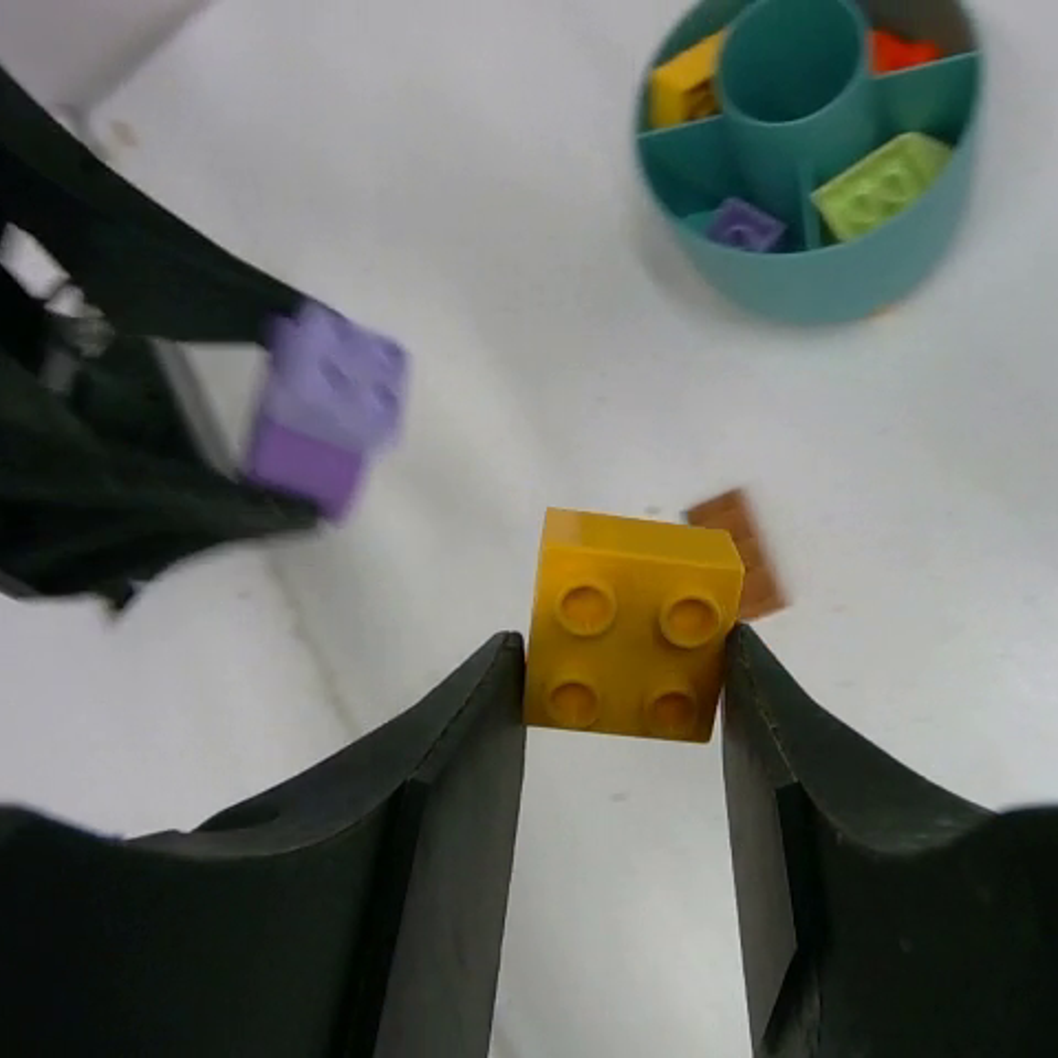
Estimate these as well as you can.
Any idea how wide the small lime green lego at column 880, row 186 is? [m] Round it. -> 0.03 m wide.
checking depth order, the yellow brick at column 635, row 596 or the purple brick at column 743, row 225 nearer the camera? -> The yellow brick, by the look of it.
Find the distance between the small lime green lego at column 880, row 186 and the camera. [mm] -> Its depth is about 357 mm.
